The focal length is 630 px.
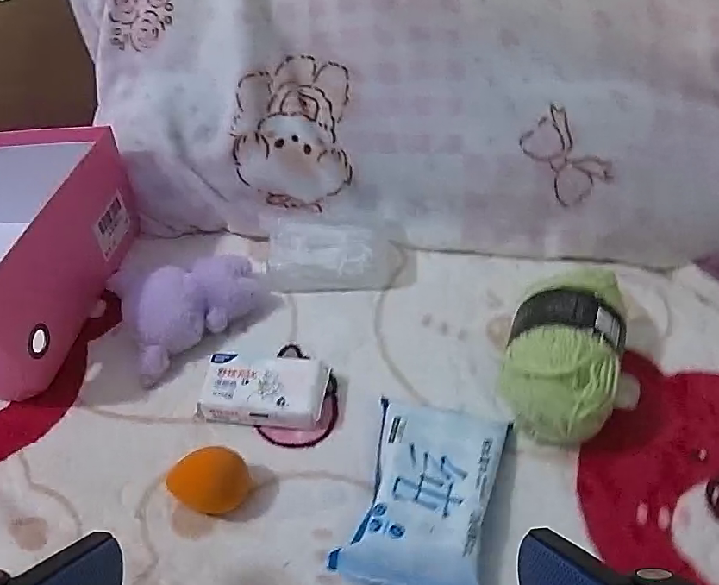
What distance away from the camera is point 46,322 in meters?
0.428

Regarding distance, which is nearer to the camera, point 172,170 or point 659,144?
point 659,144

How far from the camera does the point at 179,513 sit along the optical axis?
0.369m

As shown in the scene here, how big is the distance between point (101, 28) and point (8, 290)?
0.921ft

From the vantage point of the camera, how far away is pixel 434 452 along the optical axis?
1.199 ft

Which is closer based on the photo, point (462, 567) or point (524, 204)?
point (462, 567)

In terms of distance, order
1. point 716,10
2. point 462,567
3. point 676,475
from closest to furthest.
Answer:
point 462,567 → point 676,475 → point 716,10

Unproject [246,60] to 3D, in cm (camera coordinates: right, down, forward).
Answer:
(-8.9, -19.3, 50.3)

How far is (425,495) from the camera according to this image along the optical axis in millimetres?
339

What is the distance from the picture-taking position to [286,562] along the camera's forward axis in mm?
344

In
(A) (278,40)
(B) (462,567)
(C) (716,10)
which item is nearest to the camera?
(B) (462,567)

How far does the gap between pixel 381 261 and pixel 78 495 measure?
0.280 metres

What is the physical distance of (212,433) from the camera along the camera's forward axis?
41.4cm

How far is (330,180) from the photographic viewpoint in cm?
51.2

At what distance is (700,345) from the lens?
0.426 m

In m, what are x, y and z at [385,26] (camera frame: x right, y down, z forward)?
(0.023, -0.212, 0.479)

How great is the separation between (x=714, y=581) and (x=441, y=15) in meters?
0.432

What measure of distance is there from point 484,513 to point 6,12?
2.290 ft

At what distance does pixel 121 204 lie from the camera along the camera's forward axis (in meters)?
0.523

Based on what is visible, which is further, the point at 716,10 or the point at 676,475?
the point at 716,10

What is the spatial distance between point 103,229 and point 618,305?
393 millimetres

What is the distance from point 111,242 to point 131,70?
0.522ft

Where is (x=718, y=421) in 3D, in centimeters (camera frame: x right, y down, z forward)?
(24.5, 7.8, 38.1)
